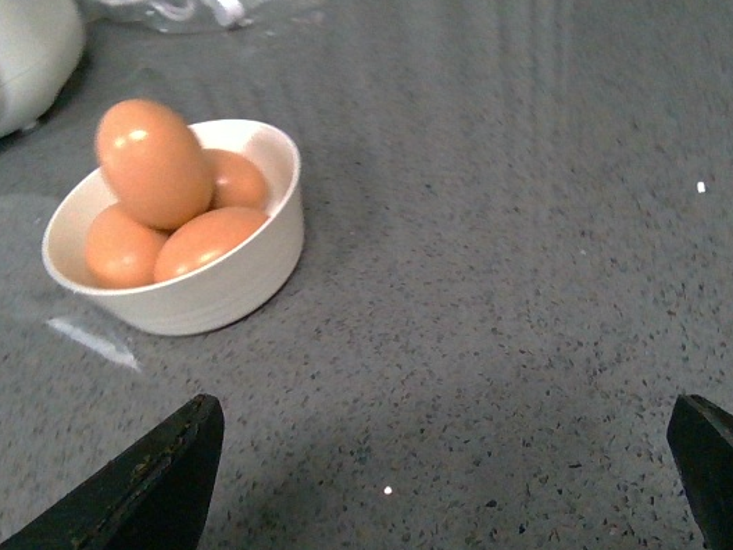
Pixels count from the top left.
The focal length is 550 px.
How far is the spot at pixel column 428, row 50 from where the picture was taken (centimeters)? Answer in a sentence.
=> From the lens, the spot at pixel column 428, row 50 is about 39.9 centimeters away.
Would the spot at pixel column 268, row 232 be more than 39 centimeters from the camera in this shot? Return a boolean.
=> false
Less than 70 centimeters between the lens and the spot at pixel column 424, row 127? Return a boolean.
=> true
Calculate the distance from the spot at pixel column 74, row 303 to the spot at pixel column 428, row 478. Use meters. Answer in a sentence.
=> In the real scene, the spot at pixel column 74, row 303 and the spot at pixel column 428, row 478 are separated by 0.212 meters, point to point.
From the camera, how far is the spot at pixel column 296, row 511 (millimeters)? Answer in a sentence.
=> The range from the camera to the spot at pixel column 296, row 511 is 188 millimeters.
